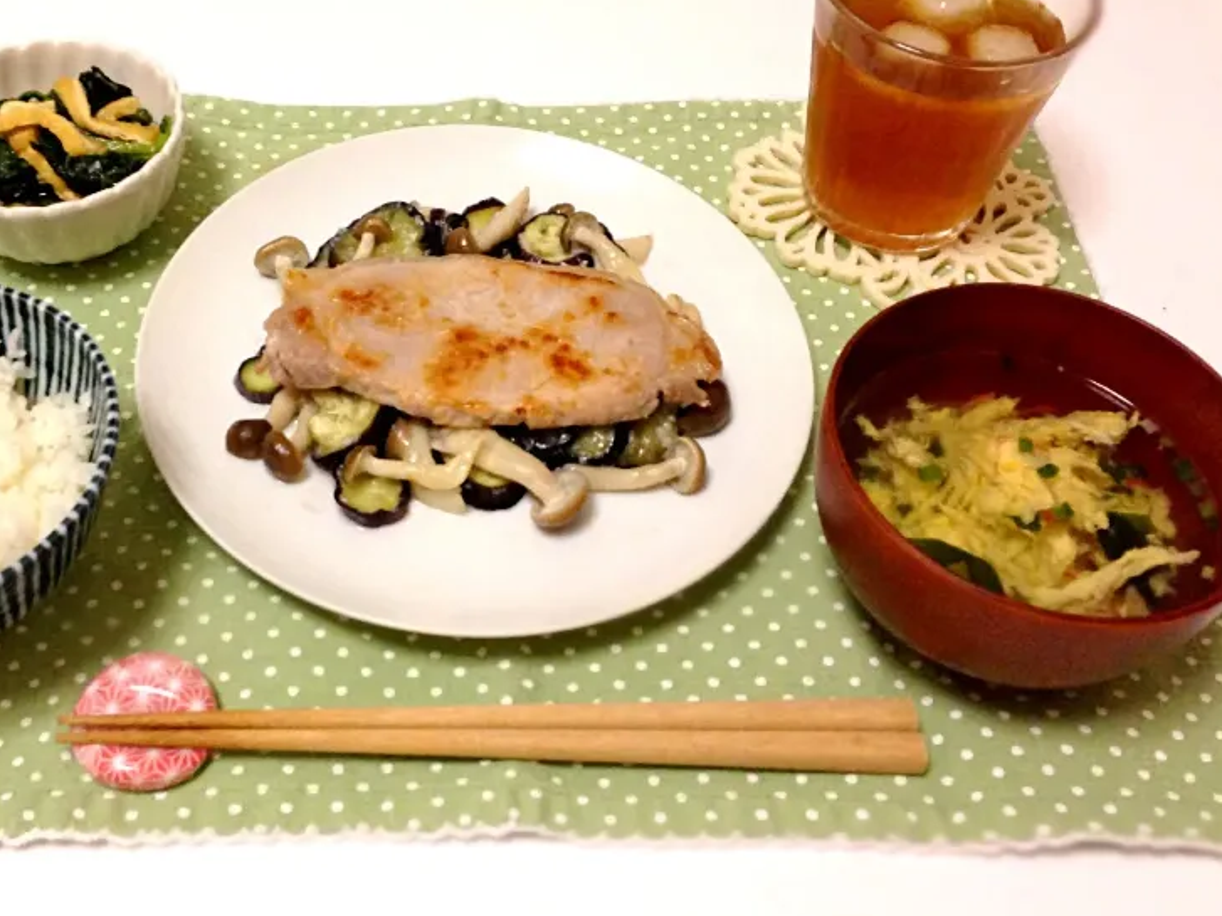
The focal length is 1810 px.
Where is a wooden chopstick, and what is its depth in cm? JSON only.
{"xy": [568, 747], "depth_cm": 47.9}
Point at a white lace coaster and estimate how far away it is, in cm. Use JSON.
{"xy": [881, 271], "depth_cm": 60.7}
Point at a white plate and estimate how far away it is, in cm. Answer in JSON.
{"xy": [474, 543], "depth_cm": 51.5}
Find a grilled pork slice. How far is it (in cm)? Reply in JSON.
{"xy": [488, 340], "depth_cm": 53.8}
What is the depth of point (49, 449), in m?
0.509
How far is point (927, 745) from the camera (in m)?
0.484
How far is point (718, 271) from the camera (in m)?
0.585
